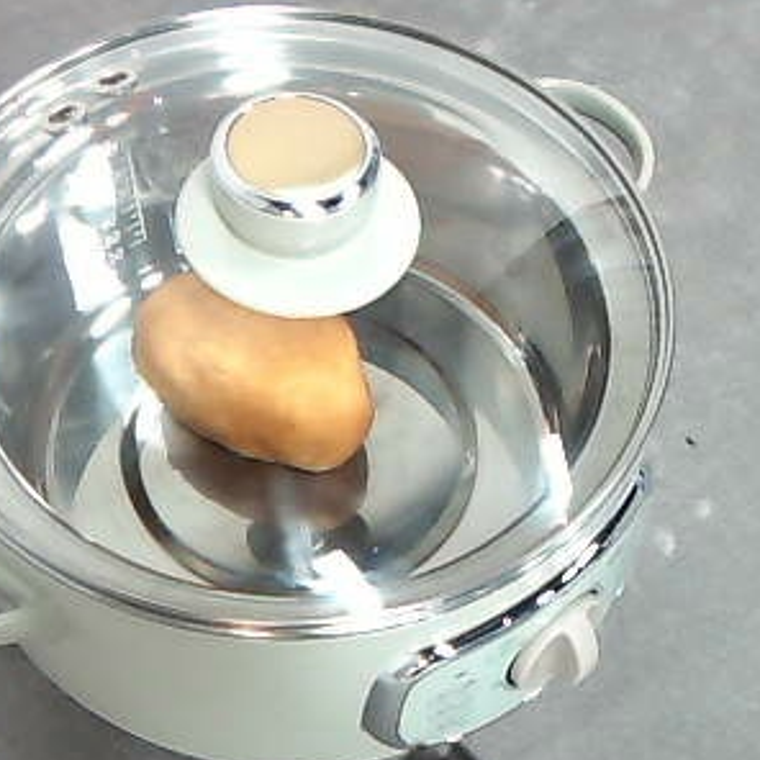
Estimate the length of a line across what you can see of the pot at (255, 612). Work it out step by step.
Physical size ≈ 26.6 cm
Edges: (187, 754), (350, 20)
Size in pixels = √((350 − 187)² + (754 − 20)²) = 752 px
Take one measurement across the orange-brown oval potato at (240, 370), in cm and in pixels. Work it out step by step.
Physical size ≈ 8.5 cm
Edges: (135, 340), (370, 408)
Size in pixels = √((370 − 135)² + (408 − 340)²) = 245 px
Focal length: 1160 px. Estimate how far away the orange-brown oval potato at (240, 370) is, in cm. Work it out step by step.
Depth = focal length × physical size / size in pixels = 1160 × 8.5 / 245 = 40.2 cm
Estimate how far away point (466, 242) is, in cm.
45.4
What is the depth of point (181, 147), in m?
0.42
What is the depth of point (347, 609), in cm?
31.4
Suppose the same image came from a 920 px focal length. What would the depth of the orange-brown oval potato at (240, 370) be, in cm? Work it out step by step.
Depth = focal length × physical size / size in pixels = 920 × 8.5 / 245 = 31.9 cm
